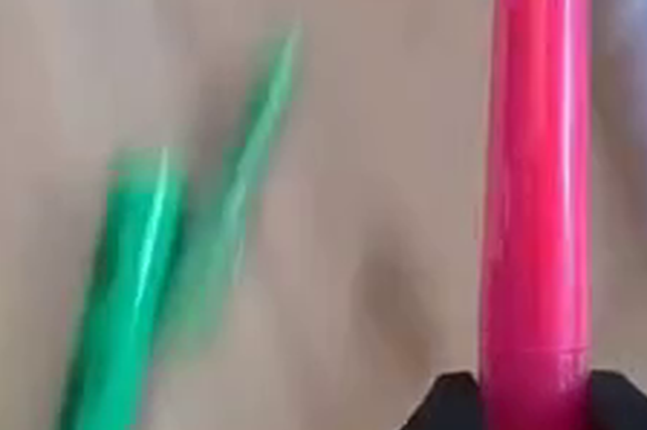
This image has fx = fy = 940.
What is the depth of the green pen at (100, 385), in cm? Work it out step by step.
Physical size ≈ 1.6 cm
Edges: (70, 378), (140, 394)
Size in pixels = √((140 − 70)² + (394 − 378)²) = 72 px
Distance = focal length × physical size / size in pixels = 940 × 1.6 / 72 = 20.9 cm
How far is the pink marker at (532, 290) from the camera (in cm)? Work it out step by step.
Physical size ≈ 1.2 cm
Edges: (483, 290), (587, 290)
Size in pixels = 587 − 483 = 104 px
Distance = focal length × physical size / size in pixels = 940 × 1.2 / 104 = 10.8 cm
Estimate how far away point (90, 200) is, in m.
0.239
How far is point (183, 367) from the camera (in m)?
0.233
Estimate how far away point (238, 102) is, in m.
0.248
